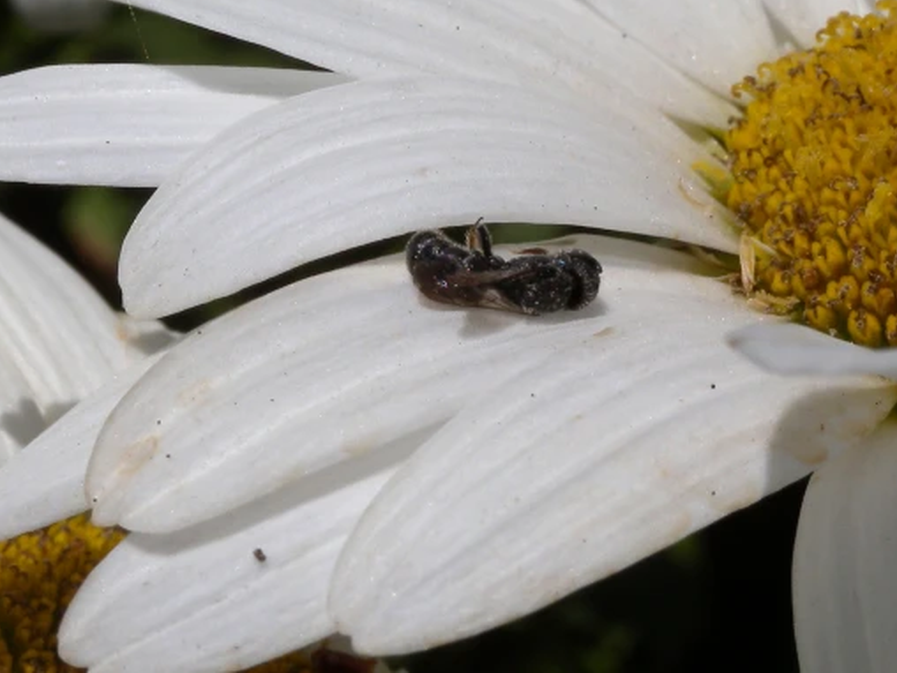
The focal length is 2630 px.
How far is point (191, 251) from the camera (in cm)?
8.1
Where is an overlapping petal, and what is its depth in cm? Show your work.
Location: (338, 382)
Edges: (94, 461), (687, 260)
Apparent span = √((687 − 94)² + (461 − 260)²) = 626 px
Real span ≈ 1.9 cm
Distance = focal length × real span / apparent span = 2630 × 1.9 / 626 = 8.0 cm
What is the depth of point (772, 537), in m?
0.103
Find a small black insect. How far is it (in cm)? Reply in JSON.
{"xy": [500, 274], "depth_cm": 8.1}
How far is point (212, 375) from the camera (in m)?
0.080
